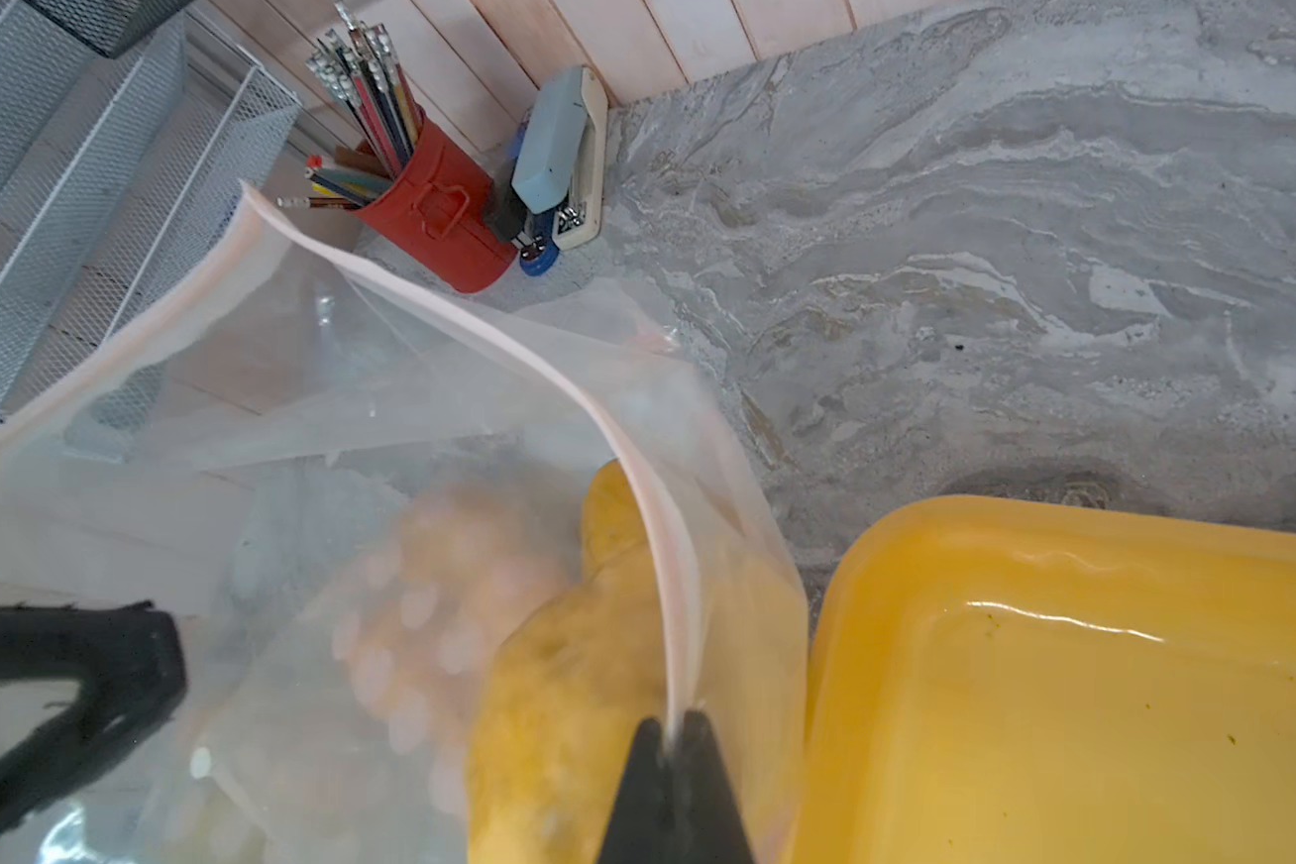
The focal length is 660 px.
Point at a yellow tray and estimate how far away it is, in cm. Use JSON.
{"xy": [1174, 749], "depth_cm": 24.0}
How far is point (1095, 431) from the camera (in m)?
0.297
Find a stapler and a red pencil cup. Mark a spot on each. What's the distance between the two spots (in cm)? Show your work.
Stapler: pixel (560, 159), depth ≈ 50.7 cm
Red pencil cup: pixel (428, 213), depth ≈ 51.0 cm
Offset in the image plane ≈ 10.8 cm
Depth offset = 51.0 - 50.7 = 0.3 cm
Straight-line distance = √(offset in the image plane² + depth offset²) = √(10.8² + 0.3²) = 10.8 cm
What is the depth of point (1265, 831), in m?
0.221
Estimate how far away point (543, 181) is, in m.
0.492
